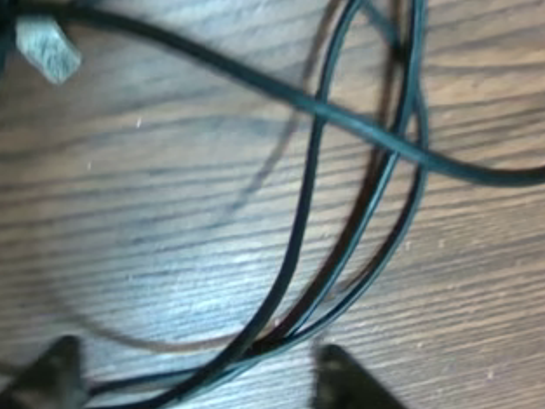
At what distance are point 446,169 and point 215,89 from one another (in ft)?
0.268

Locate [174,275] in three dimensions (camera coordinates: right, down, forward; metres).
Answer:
(-0.033, 0.023, 0.186)

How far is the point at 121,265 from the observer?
17.9cm

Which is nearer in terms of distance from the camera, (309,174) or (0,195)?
(0,195)

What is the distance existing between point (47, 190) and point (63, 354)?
0.300 feet

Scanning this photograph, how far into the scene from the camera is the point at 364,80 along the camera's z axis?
179 mm

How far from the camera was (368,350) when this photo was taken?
0.221 meters

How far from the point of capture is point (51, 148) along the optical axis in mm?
159

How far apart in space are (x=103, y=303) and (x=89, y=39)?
0.085 metres

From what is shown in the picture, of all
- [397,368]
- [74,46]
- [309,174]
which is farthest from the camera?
[397,368]

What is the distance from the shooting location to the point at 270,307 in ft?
0.648

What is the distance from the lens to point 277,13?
16.3 cm

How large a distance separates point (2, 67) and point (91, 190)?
1.75 inches

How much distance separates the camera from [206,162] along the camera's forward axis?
174 millimetres

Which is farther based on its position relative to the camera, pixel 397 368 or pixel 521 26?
pixel 397 368

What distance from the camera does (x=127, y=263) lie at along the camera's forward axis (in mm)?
180

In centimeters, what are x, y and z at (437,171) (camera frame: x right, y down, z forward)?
(5.4, -1.1, 19.3)

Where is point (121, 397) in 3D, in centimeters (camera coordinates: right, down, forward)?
(-5.4, 6.8, 19.9)

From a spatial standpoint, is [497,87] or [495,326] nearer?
[497,87]

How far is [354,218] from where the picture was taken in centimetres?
19.7

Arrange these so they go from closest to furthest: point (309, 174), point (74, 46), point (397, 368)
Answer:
point (74, 46)
point (309, 174)
point (397, 368)

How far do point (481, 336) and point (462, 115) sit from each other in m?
0.093
